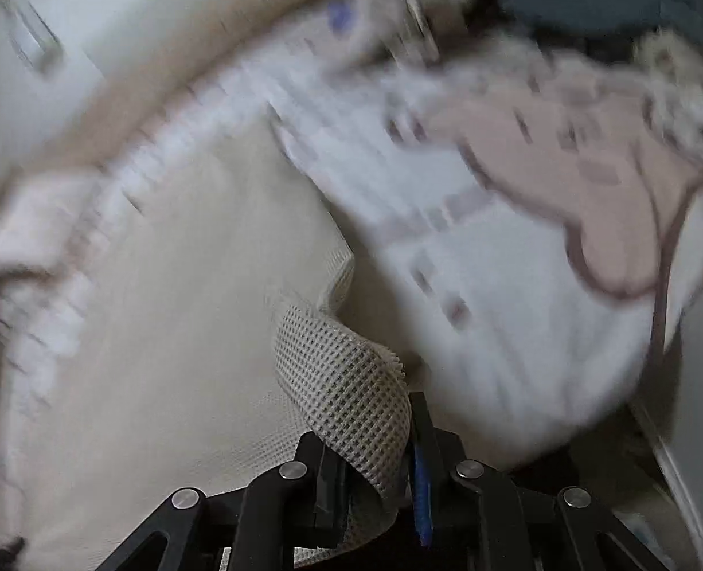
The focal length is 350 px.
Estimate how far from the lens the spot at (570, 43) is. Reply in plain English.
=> Around 30.2 cm.
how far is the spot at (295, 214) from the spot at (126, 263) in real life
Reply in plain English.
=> That's roughly 34.3 cm.
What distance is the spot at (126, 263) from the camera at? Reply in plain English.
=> The camera is 48.6 cm from the spot at (126, 263).
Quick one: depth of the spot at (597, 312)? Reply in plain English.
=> That's 16.6 cm.
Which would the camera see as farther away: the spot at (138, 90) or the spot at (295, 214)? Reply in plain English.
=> The spot at (138, 90) lies farther out.
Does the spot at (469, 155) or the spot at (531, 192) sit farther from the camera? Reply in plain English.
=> The spot at (469, 155) is more distant.
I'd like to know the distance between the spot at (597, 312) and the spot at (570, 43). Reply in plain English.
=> 37.5 cm
